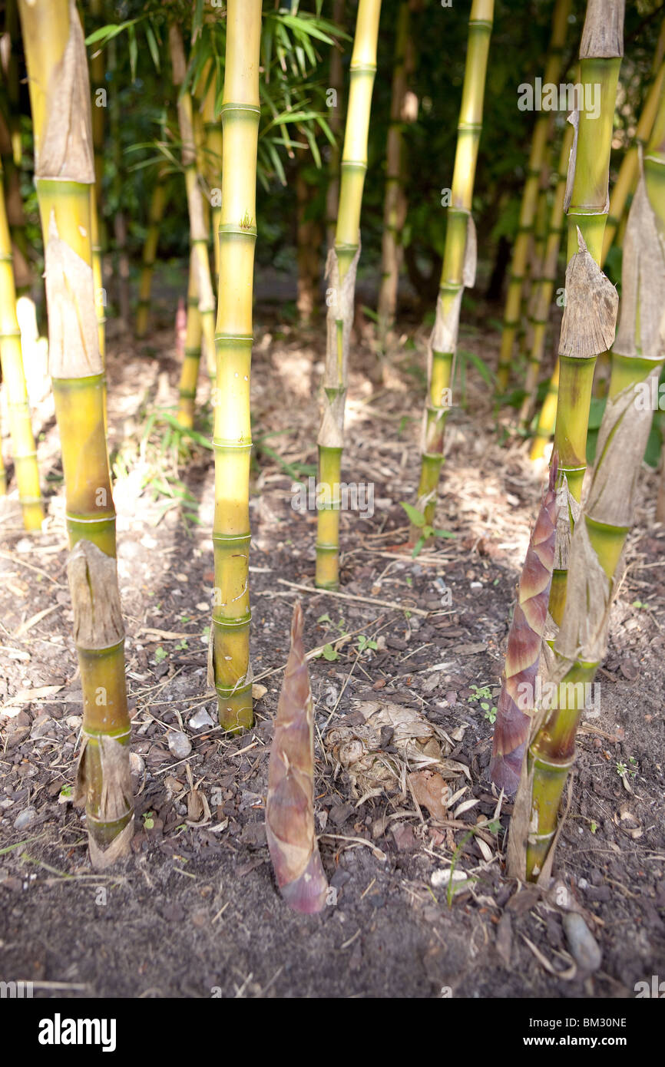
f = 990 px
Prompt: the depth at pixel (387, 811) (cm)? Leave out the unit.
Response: 79.8

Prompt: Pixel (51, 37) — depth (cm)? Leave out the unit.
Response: 59.9

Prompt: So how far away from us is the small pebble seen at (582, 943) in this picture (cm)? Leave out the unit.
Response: 69.2

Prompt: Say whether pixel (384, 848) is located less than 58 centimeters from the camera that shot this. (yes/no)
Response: no

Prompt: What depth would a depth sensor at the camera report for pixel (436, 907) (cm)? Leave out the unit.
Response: 72.4

